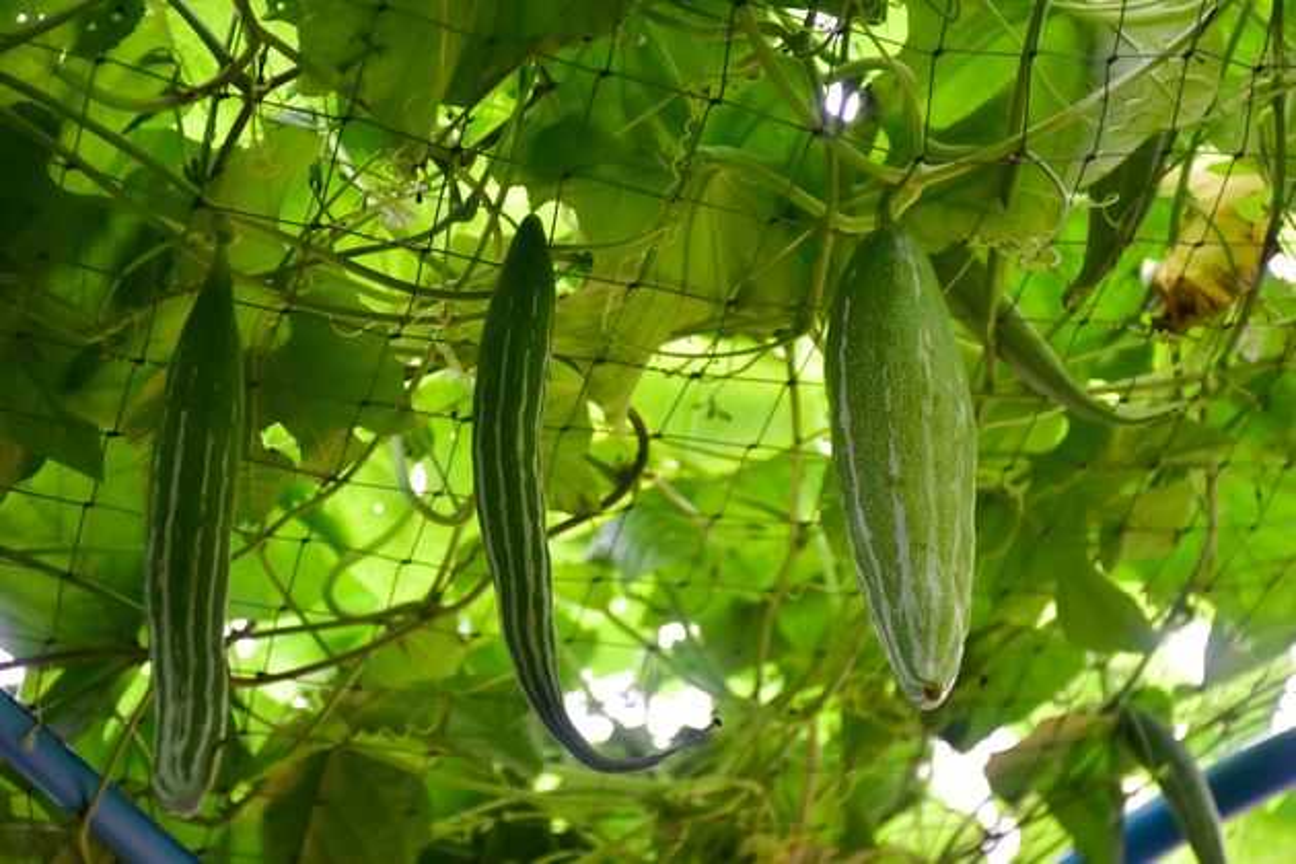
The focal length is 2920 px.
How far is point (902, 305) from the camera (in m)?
1.725
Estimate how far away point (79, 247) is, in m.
2.092
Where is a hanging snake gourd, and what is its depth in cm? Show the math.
Pixel: (196, 542)
Opposite edges: (180, 809), (221, 245)
Span in the image = √((221 - 180)² + (809 - 245)²) = 565 px
Real span ≈ 33.2 cm
Distance = focal length · real span / span in the image = 2920 · 33.2 / 565 = 171.6 cm
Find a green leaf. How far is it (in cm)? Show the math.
Pixel: (332, 387)
Opposite edges: (262, 383), (404, 389)
Span in the image = √((404 - 262)² + (389 - 383)²) = 142 px
Real span ≈ 10.5 cm
Distance = focal length · real span / span in the image = 2920 · 10.5 / 142 = 215.9 cm
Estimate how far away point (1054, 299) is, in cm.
248.7
